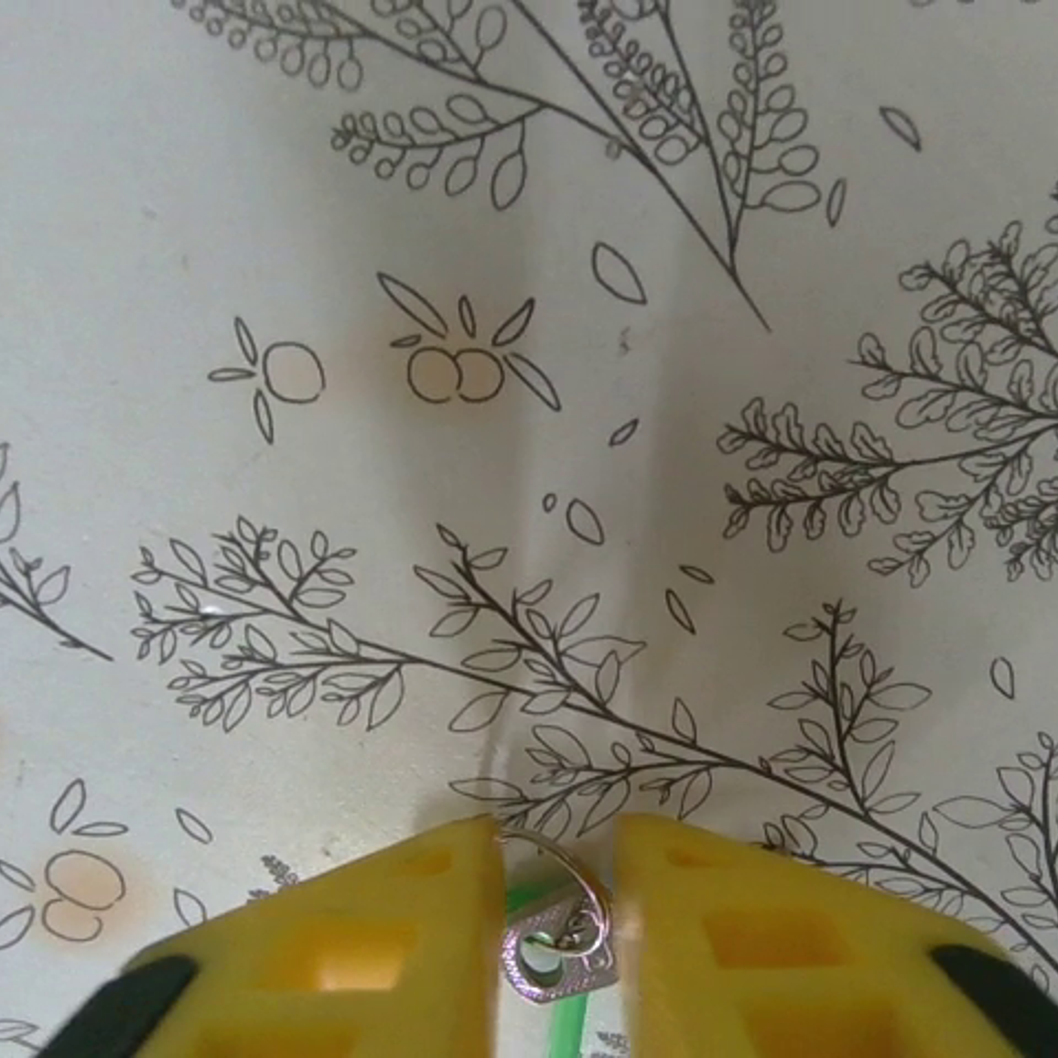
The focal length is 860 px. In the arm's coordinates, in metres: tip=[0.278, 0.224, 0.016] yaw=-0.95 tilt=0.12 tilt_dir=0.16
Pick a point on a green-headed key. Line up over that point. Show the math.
Green-headed key: at (560, 940)
Where the gripper would land: (556, 829)
Error right in the image ≈ 0.000 m
Error up in the image ≈ -0.016 m
Image right, in the arm's axes = (cos(yaw), sin(yaw)) = (cos(-0.95), sin(-0.95)) = (0.582, -0.813)
Image up, in the arm's axes = (-sin(yaw), cos(yaw)) = (0.813, 0.582)
Move = error right * image right + error up * image up = 0.000 * (0.582, -0.813) + (-0.016) * (0.813, 0.582) = (-0.013, -0.009) m
Target = tip + move = (0.278, 0.224) + (-0.013, -0.009) = (0.265, 0.215) m
Distance to move = sqrt((-0.013)^2 + (-0.009)^2) = 0.016 m
Lined up before the move (within 0.02 m)? 0.016 < 0.02, so yes
